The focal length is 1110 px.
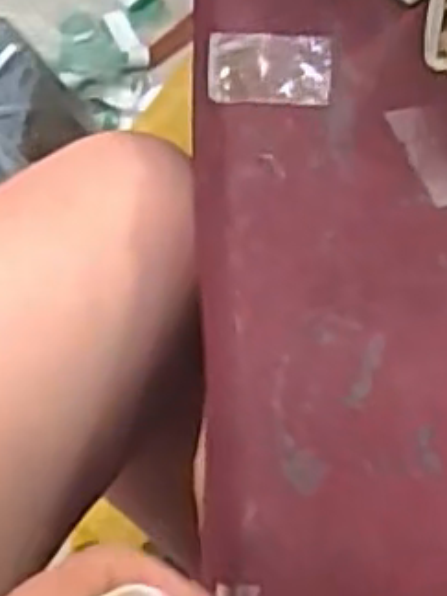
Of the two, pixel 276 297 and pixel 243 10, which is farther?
pixel 243 10

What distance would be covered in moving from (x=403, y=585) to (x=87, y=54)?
1.135 m

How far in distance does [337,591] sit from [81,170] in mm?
221

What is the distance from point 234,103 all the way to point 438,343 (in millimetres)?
125

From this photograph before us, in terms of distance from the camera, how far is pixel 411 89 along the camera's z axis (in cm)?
42.0

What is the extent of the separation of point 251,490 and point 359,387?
50mm

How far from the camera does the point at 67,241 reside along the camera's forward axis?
1.437 ft

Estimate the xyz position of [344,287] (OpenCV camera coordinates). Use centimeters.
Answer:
(4.1, -0.3, 37.8)

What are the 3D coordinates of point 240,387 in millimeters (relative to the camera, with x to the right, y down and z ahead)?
(5, 29, 362)

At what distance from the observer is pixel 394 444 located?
0.346 m

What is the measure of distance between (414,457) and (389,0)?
19.4cm

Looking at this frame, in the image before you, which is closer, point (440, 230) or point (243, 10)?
point (440, 230)

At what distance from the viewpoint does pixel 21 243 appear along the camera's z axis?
0.439 meters

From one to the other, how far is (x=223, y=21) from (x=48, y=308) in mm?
130

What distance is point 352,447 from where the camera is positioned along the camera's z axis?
0.346 meters

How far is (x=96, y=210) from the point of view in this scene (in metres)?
0.446

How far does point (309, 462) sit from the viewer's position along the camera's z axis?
34.5cm

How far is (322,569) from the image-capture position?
327 mm

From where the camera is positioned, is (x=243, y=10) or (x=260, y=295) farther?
(x=243, y=10)

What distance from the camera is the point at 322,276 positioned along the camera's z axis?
381 mm

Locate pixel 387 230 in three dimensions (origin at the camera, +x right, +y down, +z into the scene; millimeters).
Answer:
(57, -23, 388)
